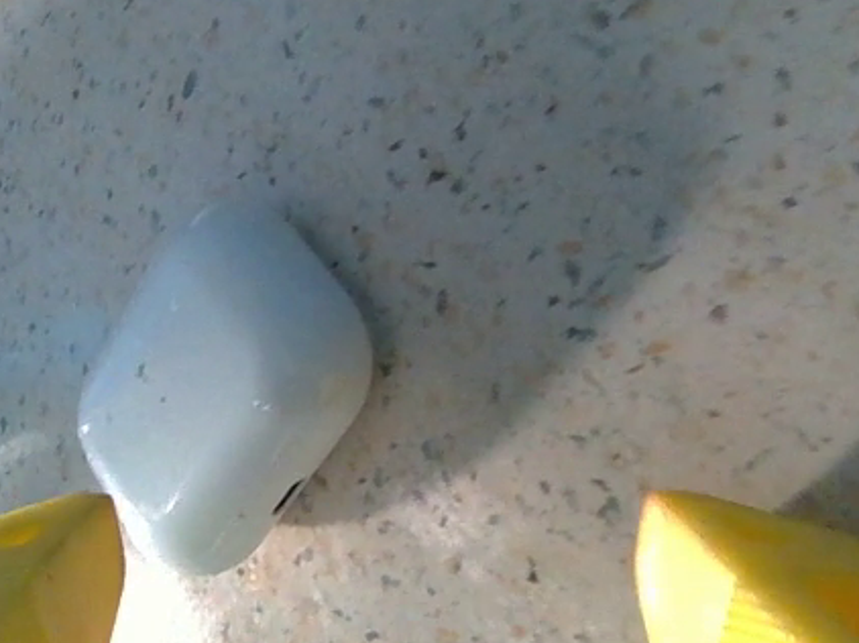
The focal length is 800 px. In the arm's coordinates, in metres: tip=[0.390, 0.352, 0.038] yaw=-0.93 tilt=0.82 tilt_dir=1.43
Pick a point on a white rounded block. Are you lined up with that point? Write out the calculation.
White rounded block: pixel (228, 383)
Where the gripper would land if lowered vertically: (487, 492)
Error right in the image ≈ -0.030 m
Error up in the image ≈ 0.015 m
Image right, in the arm's axes = (cos(yaw), sin(yaw)) = (cos(-0.93), sin(-0.93)) = (0.598, -0.802)
Image up, in the arm's axes = (-sin(yaw), cos(yaw)) = (0.802, 0.598)
Move = error right · image right + error up · image up = -0.030 · (0.598, -0.802) + 0.015 · (0.802, 0.598) = (-0.006, 0.033) m
Target = tip + move = (0.390, 0.352) + (-0.006, 0.033) = (0.384, 0.385) m
Distance to move = √((-0.006)² + 0.033²) = 0.034 m
Lined up (within 0.02 m)? 0.034 ≥ 0.02, so no
